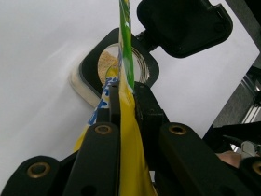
**Which one is deeper in the image, pixel 233,78 or the round container seen at 106,60?**
pixel 233,78

**Pixel 2,145 — depth?**
227 millimetres

**please estimate depth for pixel 164,122**
86 millimetres

